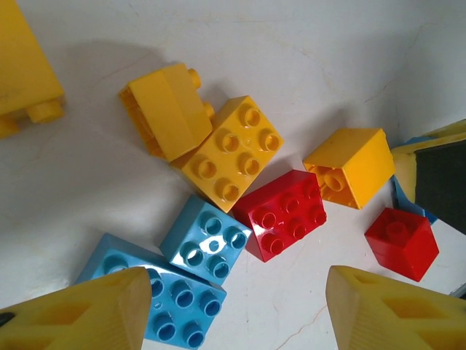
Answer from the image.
Ignoring sideways offset, the red brick seen at <287, 216> is ahead of the fingertips along the tool axis by 6.1 cm.
Ignoring sideways offset, the light blue brick seen at <205, 240> is ahead of the fingertips along the tool axis by 3.7 cm.
The left/right displacement of the light blue brick seen at <205, 240> relative to the tool tip is 1.5 cm left.
Relative to my fingers, the red brick seen at <287, 216> is on my right.
